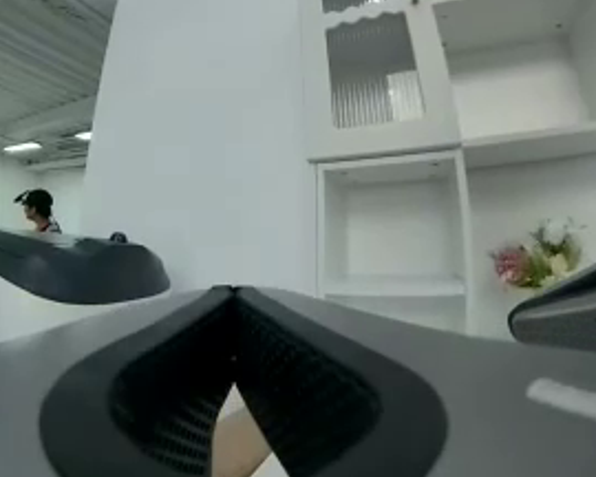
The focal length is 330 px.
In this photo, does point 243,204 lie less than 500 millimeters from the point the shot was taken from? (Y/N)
N.
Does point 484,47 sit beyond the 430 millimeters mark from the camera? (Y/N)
Y.
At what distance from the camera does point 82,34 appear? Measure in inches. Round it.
About 71 inches.
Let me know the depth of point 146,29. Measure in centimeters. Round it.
About 115 centimeters.
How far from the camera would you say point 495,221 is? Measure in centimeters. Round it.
About 77 centimeters.
